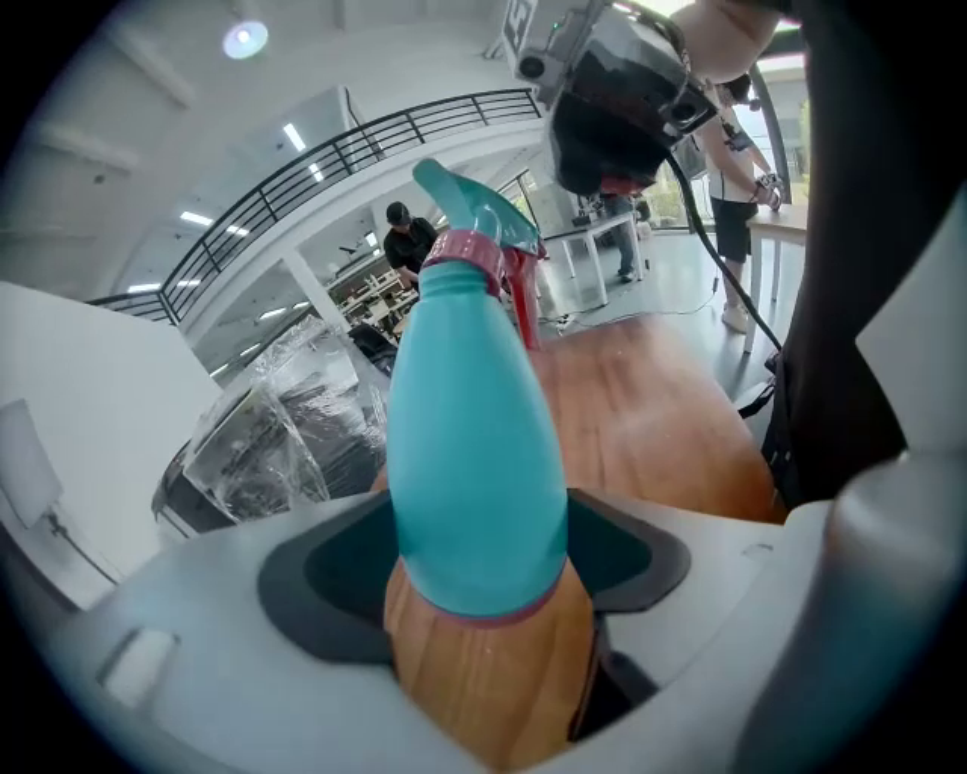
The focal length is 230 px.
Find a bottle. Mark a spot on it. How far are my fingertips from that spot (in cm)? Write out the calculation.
Where the fingertips would meet: at (498, 484), depth ≈ 11.0 cm
Bottle: at (478, 493), depth ≈ 6.1 cm
Forward = object depth - fingertip depth = 6.1 - 11.0 = -4.9 cm
Right of the fingertips ≈ -0.9 cm
Down from the fingertips ≈ -2.1 cm
Straight-line distance = √(forward² + right² + down²) = √((-4.9)² + (-0.9)² + (-2.1)²) = 5.4 cm
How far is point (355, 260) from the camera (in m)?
3.646
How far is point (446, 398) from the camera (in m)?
0.065
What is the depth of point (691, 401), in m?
0.245
